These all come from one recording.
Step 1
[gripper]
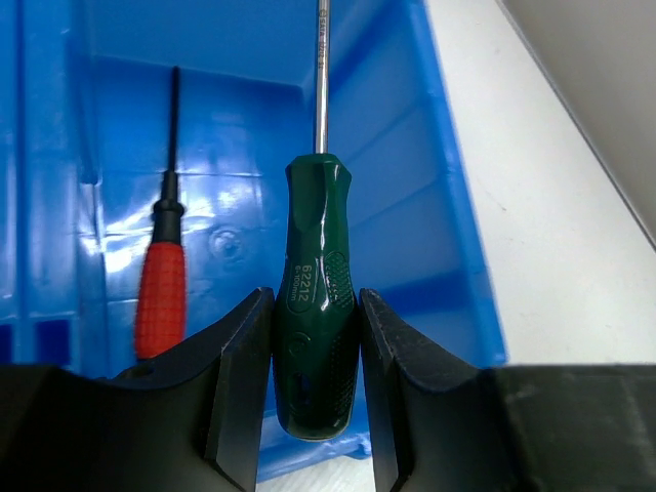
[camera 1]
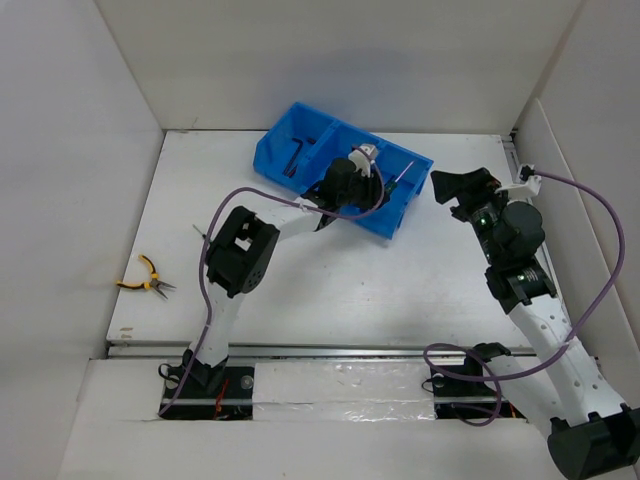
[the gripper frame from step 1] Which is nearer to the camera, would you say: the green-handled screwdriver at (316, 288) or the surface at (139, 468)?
the surface at (139, 468)
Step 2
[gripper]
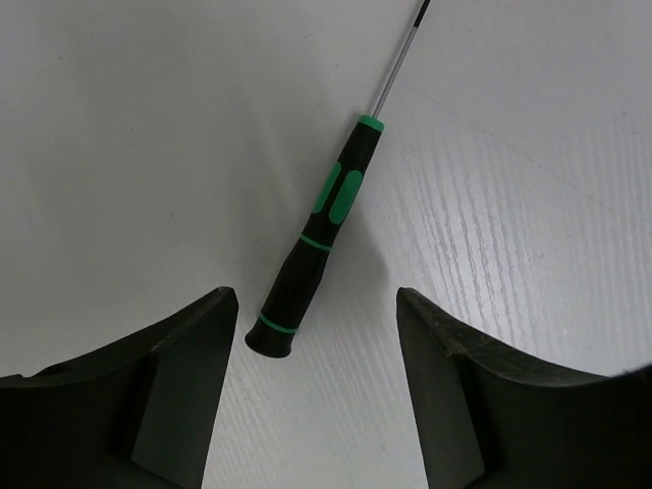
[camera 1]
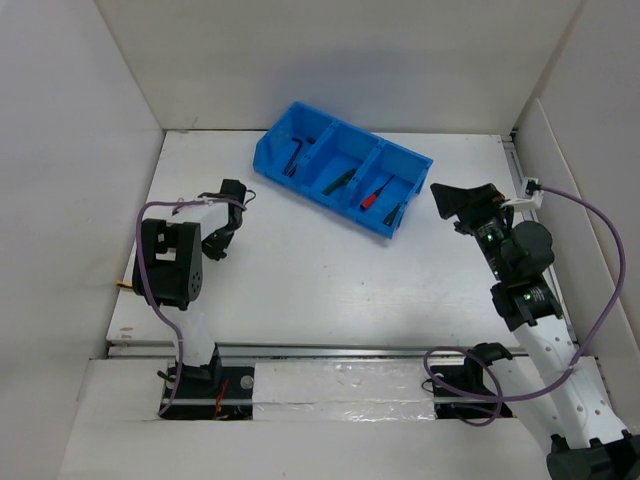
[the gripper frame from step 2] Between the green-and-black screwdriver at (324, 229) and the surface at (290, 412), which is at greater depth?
the surface at (290, 412)
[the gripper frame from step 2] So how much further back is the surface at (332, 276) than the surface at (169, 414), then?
roughly 78 mm
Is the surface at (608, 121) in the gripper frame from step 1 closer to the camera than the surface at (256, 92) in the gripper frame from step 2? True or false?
false
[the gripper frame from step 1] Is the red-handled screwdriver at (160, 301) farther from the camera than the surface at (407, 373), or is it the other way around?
the red-handled screwdriver at (160, 301)
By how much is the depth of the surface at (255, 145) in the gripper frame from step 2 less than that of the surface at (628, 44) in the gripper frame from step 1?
260 mm
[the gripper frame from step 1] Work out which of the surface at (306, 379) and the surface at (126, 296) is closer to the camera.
the surface at (306, 379)
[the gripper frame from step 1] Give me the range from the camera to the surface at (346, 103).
roughly 225 mm
